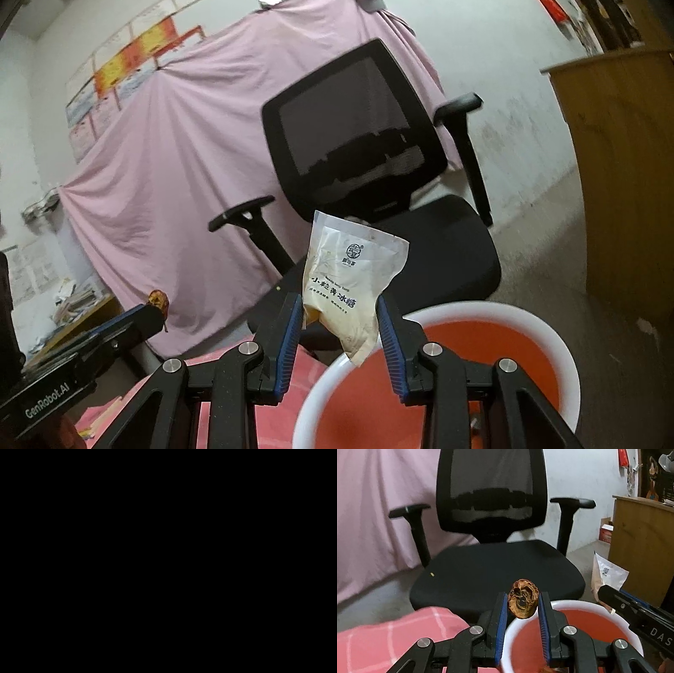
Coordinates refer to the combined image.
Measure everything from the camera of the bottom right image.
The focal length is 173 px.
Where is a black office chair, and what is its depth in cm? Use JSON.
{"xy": [492, 521], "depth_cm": 74.3}
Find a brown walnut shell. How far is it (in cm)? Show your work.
Pixel: (523, 598)
Edges: (521, 619), (524, 579)
Span in pixels = √((524 − 521)² + (619 − 579)²) = 40 px
Real span ≈ 2.9 cm
Depth = focal length × real span ÷ span in pixels = 173 × 2.9 ÷ 40 = 12.5 cm
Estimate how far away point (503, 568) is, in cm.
51.8
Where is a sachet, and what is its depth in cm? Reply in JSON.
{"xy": [608, 573], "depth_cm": 20.0}
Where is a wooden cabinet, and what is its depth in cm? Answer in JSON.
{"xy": [649, 546], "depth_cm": 65.2}
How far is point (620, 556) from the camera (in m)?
0.792
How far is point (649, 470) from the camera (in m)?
2.805
